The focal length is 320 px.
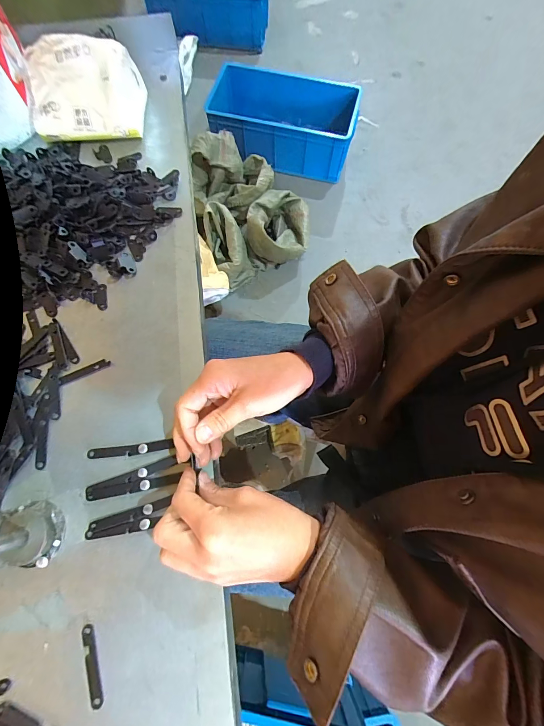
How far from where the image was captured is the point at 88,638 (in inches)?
9.65

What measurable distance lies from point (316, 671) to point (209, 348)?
14.43 inches

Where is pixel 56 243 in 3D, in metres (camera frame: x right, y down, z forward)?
(-0.228, -0.126, 0.336)

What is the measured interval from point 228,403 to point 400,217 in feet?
4.715

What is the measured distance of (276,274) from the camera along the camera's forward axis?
1257 millimetres

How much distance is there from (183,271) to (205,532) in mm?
252

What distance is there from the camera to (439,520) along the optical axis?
20.8 centimetres

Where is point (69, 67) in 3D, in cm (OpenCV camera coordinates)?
(-21.7, -31.6, 34.0)

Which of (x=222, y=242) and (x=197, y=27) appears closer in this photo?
(x=222, y=242)

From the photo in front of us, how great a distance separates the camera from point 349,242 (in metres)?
1.339

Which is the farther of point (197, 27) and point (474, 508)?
point (197, 27)

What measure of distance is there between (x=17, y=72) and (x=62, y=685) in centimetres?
59.0

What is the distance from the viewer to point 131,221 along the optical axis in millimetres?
356

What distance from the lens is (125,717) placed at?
0.231m

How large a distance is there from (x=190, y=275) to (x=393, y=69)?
82.62 inches

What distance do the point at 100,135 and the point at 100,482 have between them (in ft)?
1.289

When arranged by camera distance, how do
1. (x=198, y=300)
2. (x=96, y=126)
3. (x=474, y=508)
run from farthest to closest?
(x=96, y=126)
(x=198, y=300)
(x=474, y=508)

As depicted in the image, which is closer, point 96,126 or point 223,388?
point 223,388

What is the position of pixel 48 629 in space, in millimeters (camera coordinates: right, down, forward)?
(-172, 205, 245)

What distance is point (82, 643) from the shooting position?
9.55 inches

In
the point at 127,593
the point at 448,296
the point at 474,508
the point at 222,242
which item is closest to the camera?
the point at 474,508

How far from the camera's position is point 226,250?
4.007 ft

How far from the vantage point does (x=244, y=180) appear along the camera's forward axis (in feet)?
4.283
